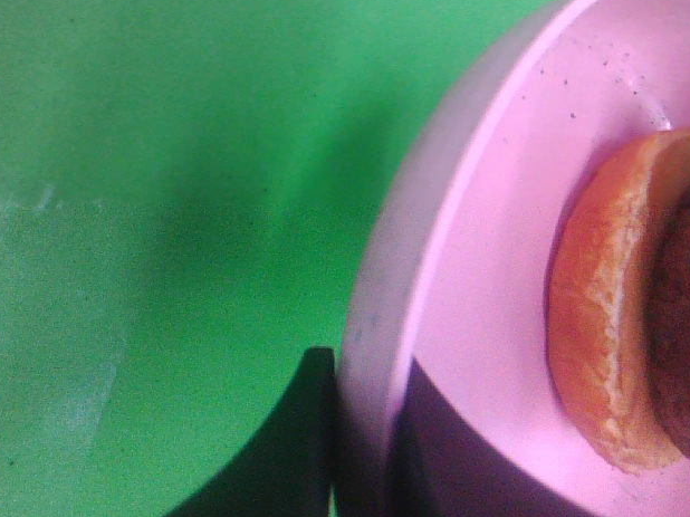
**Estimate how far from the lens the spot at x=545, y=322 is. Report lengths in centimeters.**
15.5 centimeters

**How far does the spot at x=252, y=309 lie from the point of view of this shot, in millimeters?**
227 millimeters

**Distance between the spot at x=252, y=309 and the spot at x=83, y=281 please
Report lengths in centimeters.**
6.3 centimeters

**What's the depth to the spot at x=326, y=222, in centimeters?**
24.1 centimeters

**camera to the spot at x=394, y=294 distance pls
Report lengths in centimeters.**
8.6 centimeters

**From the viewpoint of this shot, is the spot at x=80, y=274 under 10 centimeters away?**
no

